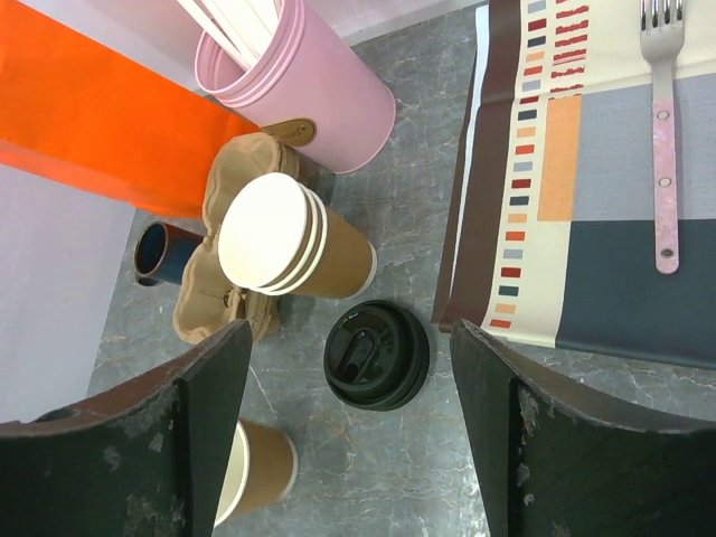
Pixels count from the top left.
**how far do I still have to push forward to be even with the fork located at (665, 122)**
Roughly 0.173m

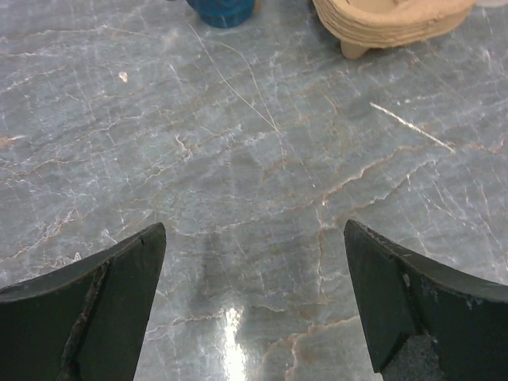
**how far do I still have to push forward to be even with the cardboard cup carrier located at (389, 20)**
Roughly 0.116m

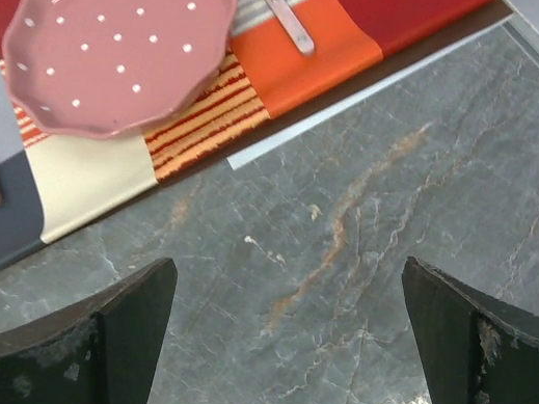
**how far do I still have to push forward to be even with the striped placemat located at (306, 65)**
Roughly 0.197m

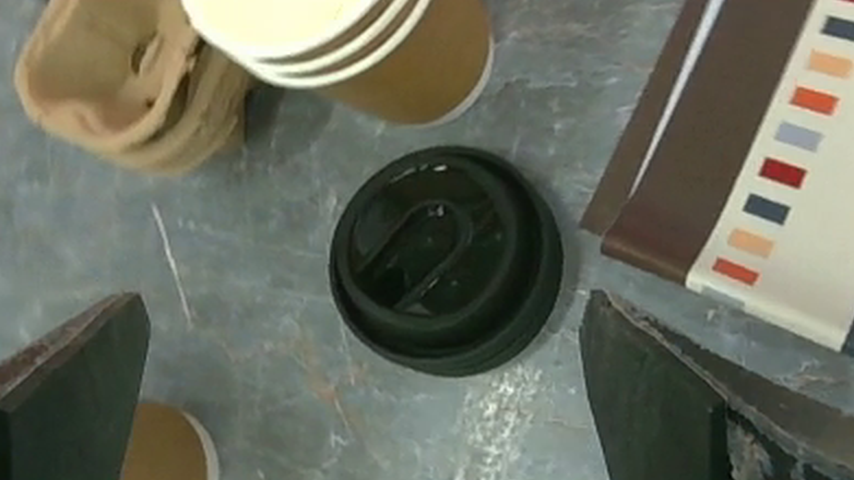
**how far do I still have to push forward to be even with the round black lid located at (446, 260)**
Roughly 0.104m

